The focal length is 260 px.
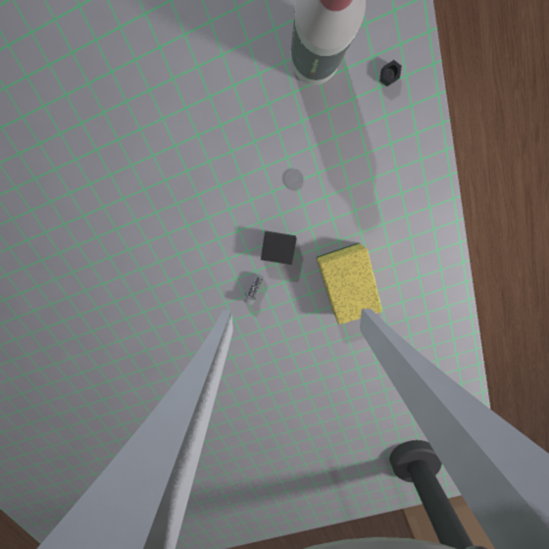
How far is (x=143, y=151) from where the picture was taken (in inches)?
12.68

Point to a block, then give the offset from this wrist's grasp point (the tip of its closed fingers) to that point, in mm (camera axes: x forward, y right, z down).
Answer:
(278,247), offset (178, -8, -64)

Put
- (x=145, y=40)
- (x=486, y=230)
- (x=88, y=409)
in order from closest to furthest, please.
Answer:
(x=145, y=40), (x=88, y=409), (x=486, y=230)

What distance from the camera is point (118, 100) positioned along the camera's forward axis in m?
0.304

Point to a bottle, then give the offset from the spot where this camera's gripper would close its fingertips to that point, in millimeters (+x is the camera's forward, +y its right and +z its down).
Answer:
(323, 36), offset (48, 26, -222)

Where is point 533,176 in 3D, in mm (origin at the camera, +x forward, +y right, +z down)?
(1087, 1091, -410)

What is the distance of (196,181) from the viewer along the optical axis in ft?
1.095

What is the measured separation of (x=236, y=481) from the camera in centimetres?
52.5

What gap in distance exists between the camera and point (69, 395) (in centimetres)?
45.2

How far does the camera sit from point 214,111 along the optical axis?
307 mm

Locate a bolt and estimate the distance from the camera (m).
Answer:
(253, 290), 0.370 m

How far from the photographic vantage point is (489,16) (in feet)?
2.992

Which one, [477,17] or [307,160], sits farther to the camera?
[477,17]

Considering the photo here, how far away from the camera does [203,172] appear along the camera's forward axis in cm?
33.0

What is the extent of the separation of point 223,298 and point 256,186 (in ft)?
0.551

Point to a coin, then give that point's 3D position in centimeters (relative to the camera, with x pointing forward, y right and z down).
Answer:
(293,178), at (33.0, 2.4, -12.2)

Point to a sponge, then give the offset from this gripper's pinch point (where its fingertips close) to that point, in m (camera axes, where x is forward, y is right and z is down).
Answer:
(349, 282), offset (0.182, 0.086, -0.017)

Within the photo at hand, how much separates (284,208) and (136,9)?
262 millimetres

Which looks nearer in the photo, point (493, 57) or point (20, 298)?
point (20, 298)

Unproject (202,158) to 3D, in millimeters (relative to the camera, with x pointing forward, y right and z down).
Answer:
(324, -90, -146)

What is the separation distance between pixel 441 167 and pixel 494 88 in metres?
1.072

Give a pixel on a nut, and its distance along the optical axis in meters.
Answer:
(396, 71), 0.288 meters

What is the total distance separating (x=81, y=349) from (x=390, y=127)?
0.554 metres
